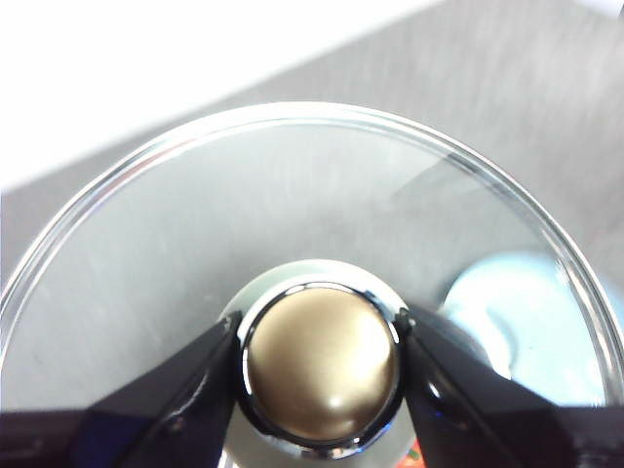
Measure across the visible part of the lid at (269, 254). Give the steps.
Physical size ≈ 20.2 cm
Edge pixels: (25, 257), (580, 252)
Apparent size = √((580 - 25)² + (257 - 252)²) = 555 px
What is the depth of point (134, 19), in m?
0.590
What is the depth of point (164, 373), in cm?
9.3
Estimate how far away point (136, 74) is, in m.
0.639
